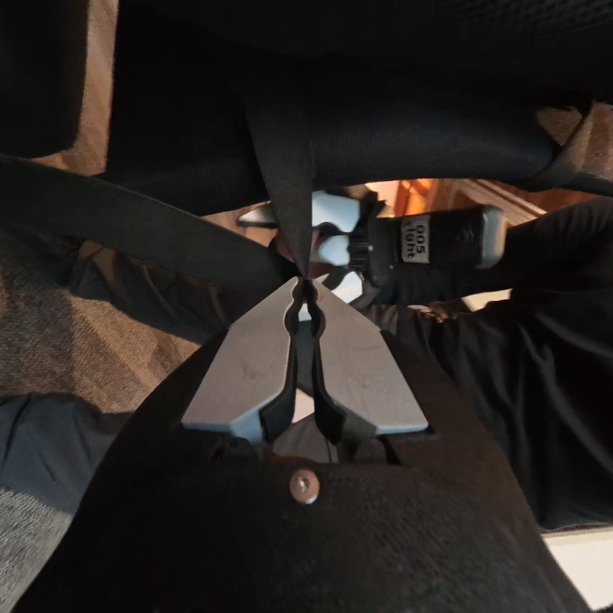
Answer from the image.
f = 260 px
So how far away from us is the flat black strap at (285, 172) in this picture, in m?
Answer: 0.140
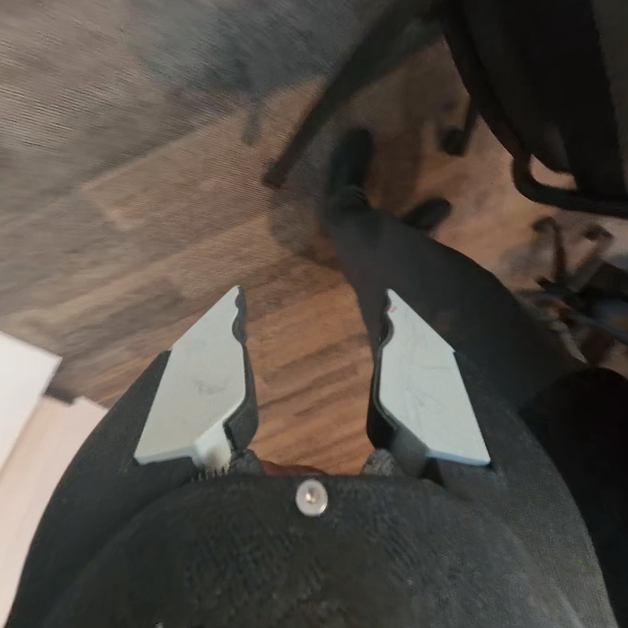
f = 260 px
So how far away from us is the black chair leg at (305, 136) in this picture, in m?
Answer: 0.716
